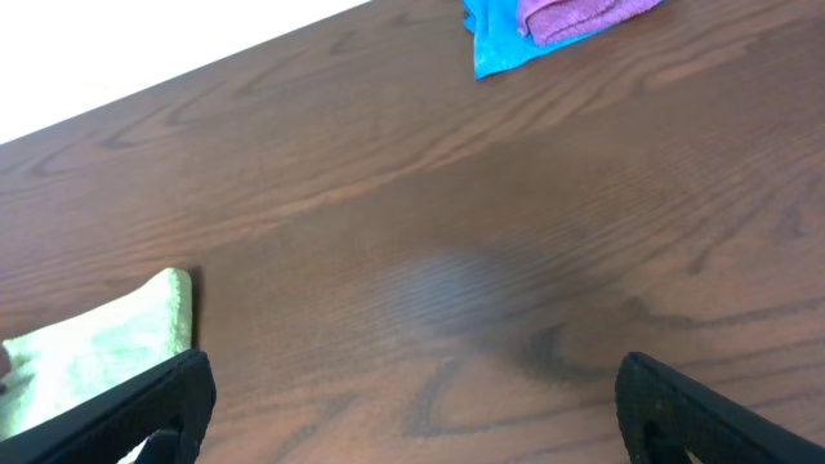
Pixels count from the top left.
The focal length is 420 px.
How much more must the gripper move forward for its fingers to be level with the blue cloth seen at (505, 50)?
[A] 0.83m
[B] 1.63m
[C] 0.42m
C
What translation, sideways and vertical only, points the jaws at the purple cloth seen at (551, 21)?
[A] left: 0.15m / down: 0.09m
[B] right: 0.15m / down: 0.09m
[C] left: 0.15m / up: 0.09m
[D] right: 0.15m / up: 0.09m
D
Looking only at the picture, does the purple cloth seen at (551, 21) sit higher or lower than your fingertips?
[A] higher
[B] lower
A
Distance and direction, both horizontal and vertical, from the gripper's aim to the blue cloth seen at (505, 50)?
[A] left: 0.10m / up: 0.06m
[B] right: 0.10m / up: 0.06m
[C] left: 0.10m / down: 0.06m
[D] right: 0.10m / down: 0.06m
B
